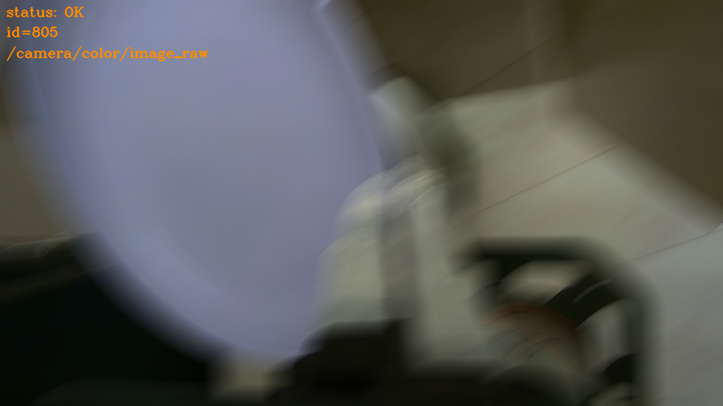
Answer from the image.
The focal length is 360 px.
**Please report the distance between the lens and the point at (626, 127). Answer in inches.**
20 inches.

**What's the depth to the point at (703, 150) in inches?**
13 inches.

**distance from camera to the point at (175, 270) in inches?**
8 inches.

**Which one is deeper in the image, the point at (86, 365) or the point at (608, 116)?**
The point at (608, 116).

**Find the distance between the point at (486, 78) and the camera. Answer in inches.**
39 inches.

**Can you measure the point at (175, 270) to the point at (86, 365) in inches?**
5 inches.

